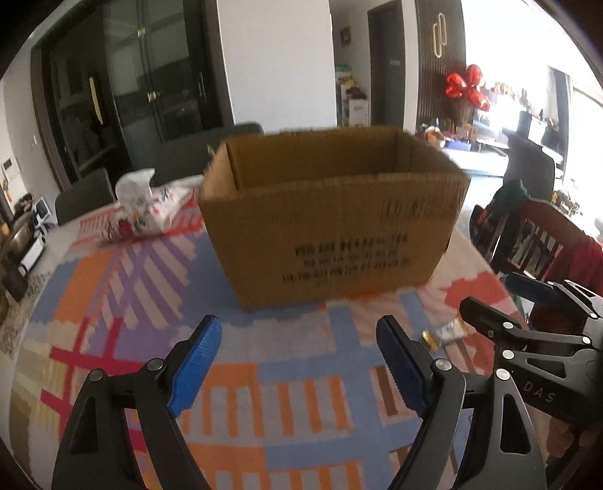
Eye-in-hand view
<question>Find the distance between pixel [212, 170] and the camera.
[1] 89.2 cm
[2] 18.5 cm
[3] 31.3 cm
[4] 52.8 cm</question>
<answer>[2]</answer>
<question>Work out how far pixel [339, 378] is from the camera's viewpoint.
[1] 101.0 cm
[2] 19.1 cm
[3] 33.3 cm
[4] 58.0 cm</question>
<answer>[2]</answer>
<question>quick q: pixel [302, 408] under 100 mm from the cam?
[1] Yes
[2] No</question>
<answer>[2]</answer>
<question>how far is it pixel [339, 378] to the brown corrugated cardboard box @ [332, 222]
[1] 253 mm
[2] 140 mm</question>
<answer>[2]</answer>
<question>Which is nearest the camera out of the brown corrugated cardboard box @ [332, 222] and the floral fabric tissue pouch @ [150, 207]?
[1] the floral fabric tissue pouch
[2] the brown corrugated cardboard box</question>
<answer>[2]</answer>
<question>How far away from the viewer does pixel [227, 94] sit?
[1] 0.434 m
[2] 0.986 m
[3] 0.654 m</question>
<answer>[2]</answer>
